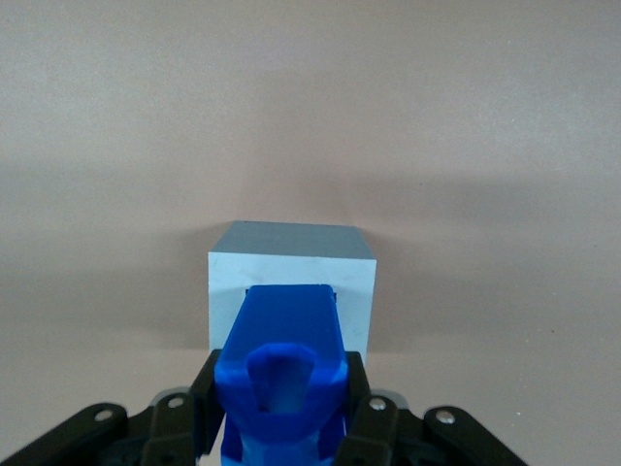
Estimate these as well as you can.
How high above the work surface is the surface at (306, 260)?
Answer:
About 7.9cm.
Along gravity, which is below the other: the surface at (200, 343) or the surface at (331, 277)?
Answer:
The surface at (200, 343).
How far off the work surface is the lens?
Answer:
About 27.2cm.
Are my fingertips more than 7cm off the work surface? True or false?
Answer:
True.
